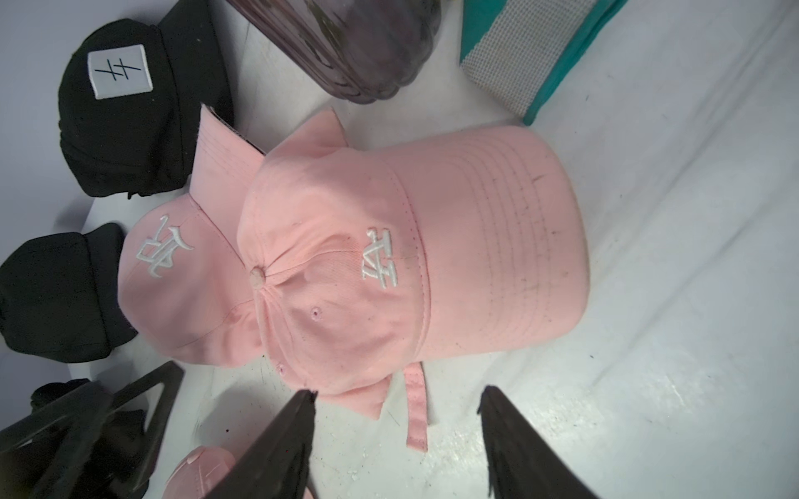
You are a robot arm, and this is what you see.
Which lateral side of the black cap near (129, 134), as seen in the photo, are the fingertips on? Format: JSON
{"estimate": "right"}
In the camera image, which side of the gripper is the white tag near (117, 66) on: left or right? Format: JSON
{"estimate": "left"}
Does pushing the gripper 0.34 meters ahead make its fingertips undershoot the black cap near (129, 134)? Format: JSON
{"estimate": false}
